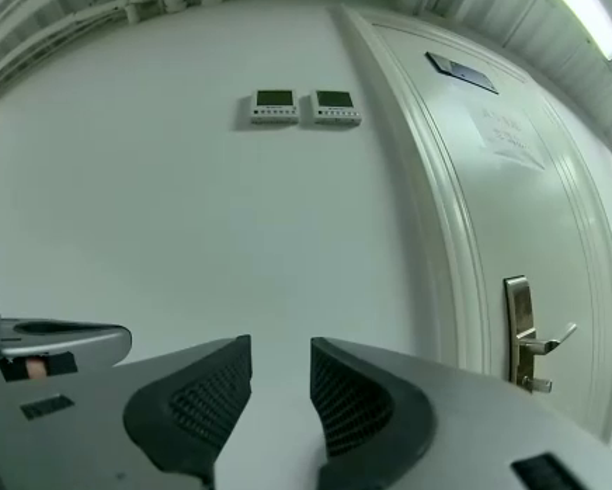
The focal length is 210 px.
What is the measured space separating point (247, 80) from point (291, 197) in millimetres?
300

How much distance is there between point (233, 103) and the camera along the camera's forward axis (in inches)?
13.35

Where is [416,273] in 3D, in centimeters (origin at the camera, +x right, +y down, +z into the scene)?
(16.0, 4.1, 29.5)

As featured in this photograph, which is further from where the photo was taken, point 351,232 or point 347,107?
point 347,107

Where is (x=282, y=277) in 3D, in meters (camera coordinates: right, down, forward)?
(-0.029, 0.042, 0.268)

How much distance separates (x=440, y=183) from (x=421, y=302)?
19.6 cm

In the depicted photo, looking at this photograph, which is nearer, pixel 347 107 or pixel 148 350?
pixel 148 350

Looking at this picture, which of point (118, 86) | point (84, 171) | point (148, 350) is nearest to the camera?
point (148, 350)

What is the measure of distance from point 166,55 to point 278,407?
2.647 feet

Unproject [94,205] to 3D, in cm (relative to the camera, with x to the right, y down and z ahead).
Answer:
(-35.3, -6.2, 25.1)

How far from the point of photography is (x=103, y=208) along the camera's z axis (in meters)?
0.252

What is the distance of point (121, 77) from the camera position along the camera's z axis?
33.9cm

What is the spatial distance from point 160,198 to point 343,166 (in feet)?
0.954

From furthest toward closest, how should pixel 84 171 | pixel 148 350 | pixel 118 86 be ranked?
pixel 118 86, pixel 84 171, pixel 148 350

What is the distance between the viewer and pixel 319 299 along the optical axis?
0.267 m

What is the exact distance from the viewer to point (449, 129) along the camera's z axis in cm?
40.4

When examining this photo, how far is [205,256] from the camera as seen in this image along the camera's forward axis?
25.9 centimetres

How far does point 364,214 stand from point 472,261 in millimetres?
206

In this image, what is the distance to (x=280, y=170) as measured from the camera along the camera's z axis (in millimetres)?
310

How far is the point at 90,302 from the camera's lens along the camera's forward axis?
8.46 inches

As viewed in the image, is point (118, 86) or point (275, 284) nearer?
point (275, 284)

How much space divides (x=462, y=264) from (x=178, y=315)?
0.406 m

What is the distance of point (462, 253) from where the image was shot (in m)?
0.302
